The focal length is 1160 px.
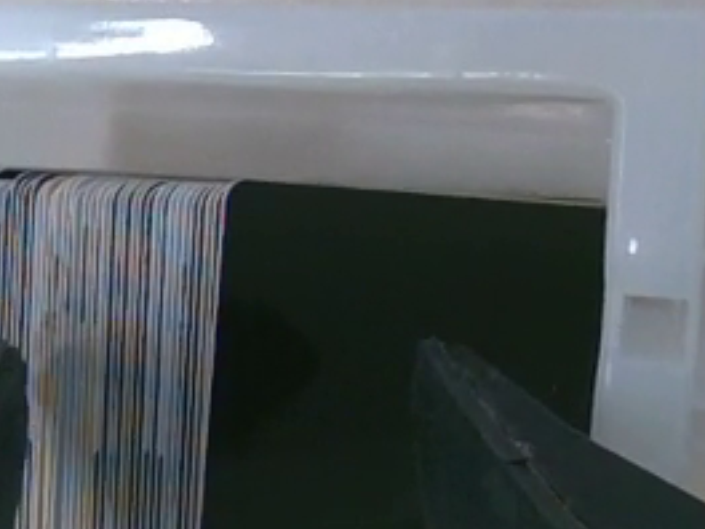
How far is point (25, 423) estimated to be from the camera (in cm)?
14.2

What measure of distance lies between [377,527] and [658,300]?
0.160 feet

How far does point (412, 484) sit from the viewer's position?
0.525 feet

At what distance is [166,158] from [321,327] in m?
0.033

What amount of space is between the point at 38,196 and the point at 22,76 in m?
0.017

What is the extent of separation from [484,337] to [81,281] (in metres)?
0.054

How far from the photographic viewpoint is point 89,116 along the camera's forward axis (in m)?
0.160

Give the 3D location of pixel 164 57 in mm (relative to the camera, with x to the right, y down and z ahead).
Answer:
(-25, -27, 148)

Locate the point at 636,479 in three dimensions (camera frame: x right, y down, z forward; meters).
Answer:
(0.023, 0.018, 0.100)

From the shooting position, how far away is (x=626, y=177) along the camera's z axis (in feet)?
0.460

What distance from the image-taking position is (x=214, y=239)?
147mm

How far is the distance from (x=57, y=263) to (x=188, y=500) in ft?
0.117

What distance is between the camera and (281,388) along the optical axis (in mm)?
152

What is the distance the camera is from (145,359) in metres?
0.150

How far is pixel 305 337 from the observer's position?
0.498ft

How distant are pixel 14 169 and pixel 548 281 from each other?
0.074 meters

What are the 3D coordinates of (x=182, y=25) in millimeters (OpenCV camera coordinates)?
(-22, -31, 148)

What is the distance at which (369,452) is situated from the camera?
0.157 meters
